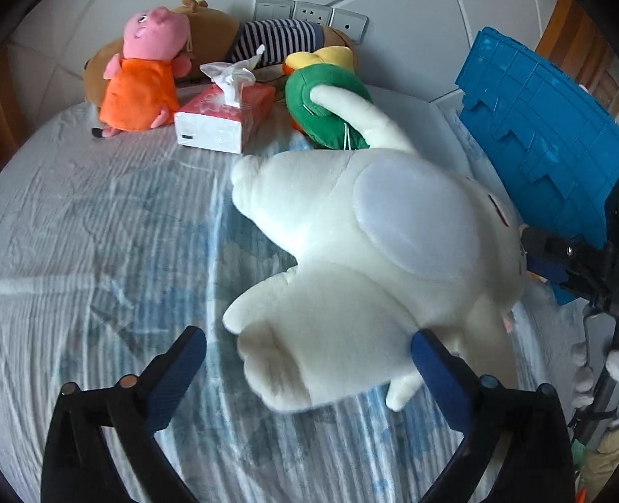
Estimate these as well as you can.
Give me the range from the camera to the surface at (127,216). about 19.1 cm
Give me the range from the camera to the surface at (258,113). about 26.2 cm
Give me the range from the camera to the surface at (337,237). about 12.7 cm
